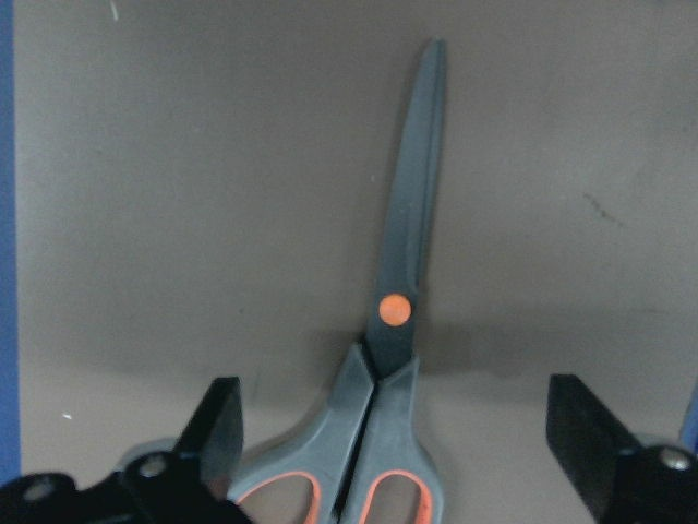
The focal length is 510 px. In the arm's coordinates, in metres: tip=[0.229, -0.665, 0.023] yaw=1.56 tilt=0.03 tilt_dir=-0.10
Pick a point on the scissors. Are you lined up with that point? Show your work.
Scissors: at (394, 360)
Spot straight below the gripper: (394, 378)
Error right in the image ≈ 0.001 m
Error up in the image ≈ 0.005 m
Image right, in the arm's axes = (cos(yaw), sin(yaw)) = (cos(1.56), sin(1.56)) = (0.011, 1.000)
Image up, in the arm's axes = (-sin(yaw), cos(yaw)) = (-1.000, 0.011)
Move = error right * image right + error up * image up = 0.001 * (0.011, 1.000) + 0.005 * (-1.000, 0.011) = (-0.005, 0.001) m
New position = tip + move = (0.229, -0.665) + (-0.005, 0.001) = (0.224, -0.664) m
Distance to move = sqrt((-0.005)^2 + 0.001^2) = 0.005 m
Lined up (within 0.02 m)? 0.005 < 0.02, so yes
